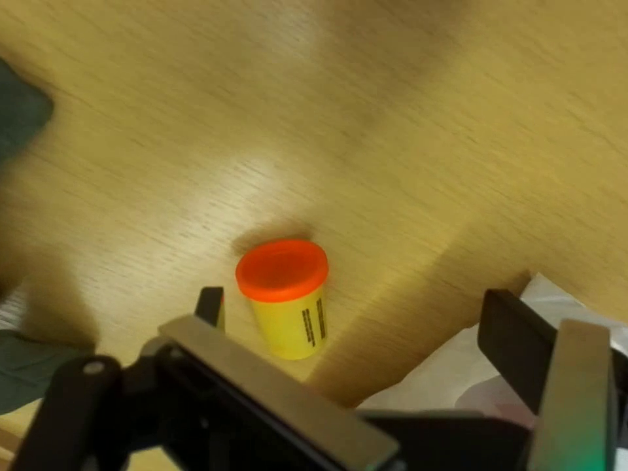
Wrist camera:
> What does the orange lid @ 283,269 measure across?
49 millimeters
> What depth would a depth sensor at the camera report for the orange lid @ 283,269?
259 millimeters
